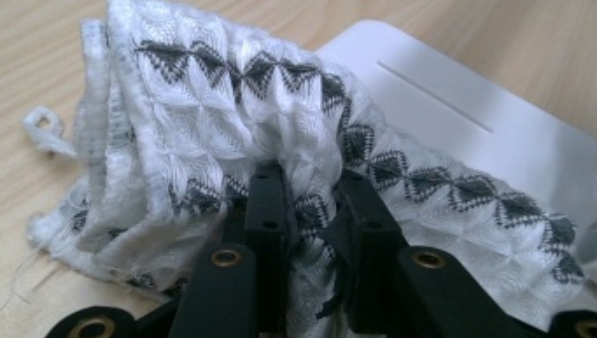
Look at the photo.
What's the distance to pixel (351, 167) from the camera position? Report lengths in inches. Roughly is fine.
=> Around 4 in.
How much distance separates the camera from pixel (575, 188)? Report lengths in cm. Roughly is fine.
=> Maybe 16 cm.
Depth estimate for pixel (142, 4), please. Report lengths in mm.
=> Pixel (142, 4) sits about 82 mm away.
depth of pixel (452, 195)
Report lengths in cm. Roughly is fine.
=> 8 cm.
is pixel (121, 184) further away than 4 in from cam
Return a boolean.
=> False
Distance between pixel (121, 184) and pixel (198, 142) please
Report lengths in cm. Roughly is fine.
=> Straight line: 2 cm.
